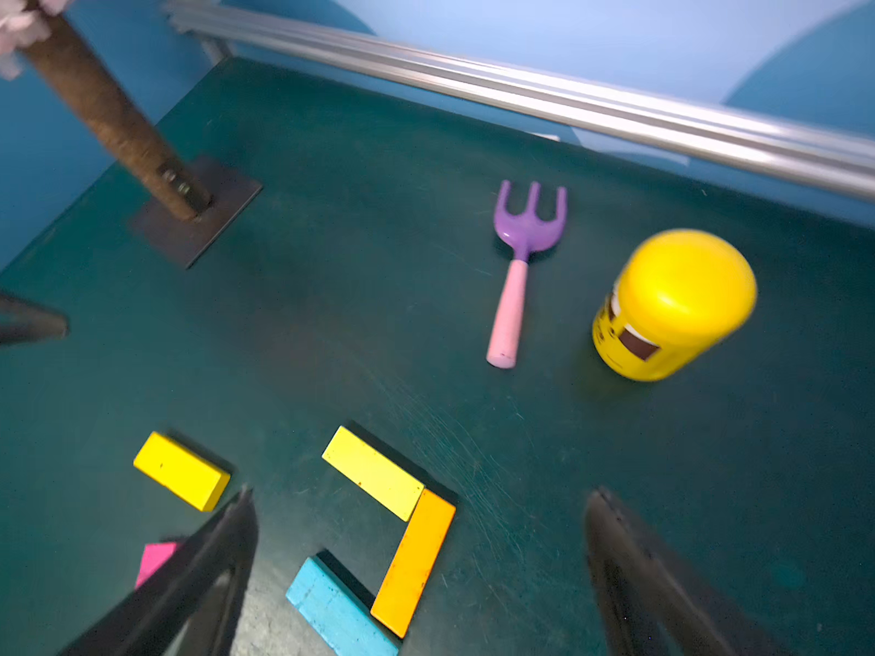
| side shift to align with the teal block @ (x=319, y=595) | 3 in to the left |
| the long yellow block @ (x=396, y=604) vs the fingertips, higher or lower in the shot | lower |
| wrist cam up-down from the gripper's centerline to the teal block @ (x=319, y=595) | 9 in down |
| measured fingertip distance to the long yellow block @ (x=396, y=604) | 9 in |
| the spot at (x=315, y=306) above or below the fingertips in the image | above |
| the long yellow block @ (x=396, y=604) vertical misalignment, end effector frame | 8 in down |
